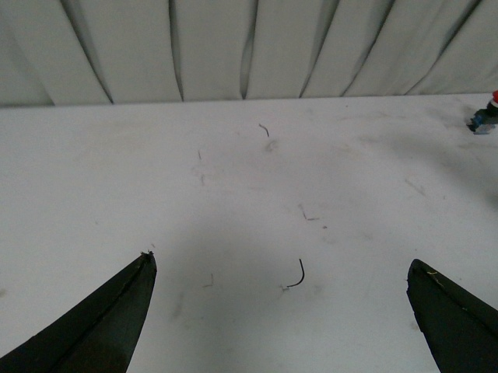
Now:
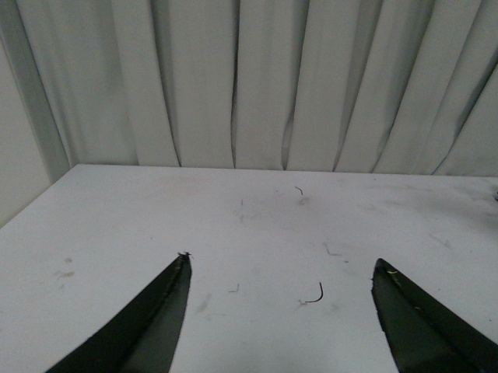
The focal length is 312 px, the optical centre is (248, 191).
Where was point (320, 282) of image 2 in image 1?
[300, 258]
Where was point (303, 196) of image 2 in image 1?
[270, 138]
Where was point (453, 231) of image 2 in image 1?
[427, 172]
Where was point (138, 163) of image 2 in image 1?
[52, 103]
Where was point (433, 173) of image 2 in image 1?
[406, 93]
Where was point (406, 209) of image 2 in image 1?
[381, 147]
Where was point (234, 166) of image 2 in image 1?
[182, 98]
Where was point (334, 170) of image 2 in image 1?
[301, 96]
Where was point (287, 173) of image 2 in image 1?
[248, 105]
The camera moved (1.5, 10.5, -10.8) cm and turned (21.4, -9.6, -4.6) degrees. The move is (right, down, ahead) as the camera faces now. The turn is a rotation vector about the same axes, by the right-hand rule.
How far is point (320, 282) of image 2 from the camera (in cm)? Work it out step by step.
Same point in image 1: (300, 258)
Lens distortion: small
With the camera's turn undone = (300, 258) rotated by (-21.4, 9.6, 4.6) degrees = (359, 413)
Parallax in y = 413 − 282 = 131 px
Pixels from centre = 413 − 191 = 222 px
Depth = (focal length × move down − pixels from centre × move ahead) ÷ parallax = (312 × 10.5 − 222 × (-10.8)) ÷ 131 = (3276 − (-2397.6)) ÷ 131 = 5673.6 ÷ 131 = 43.3 cm
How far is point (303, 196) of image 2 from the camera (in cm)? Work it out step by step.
Same point in image 1: (270, 138)
Lens distortion: small
With the camera's turn undone = (270, 138) rotated by (-21.4, 9.6, 4.6) degrees = (324, 261)
Parallax in y = 261 − 196 = 65 px
Pixels from centre = 261 − 191 = 70 px
Depth = (focal length × move down − pixels from centre × move ahead) ÷ parallax = (312 × 10.5 − 70 × (-10.8)) ÷ 65 = (3276 − (-756)) ÷ 65 = 4032 ÷ 65 = 62.0 cm
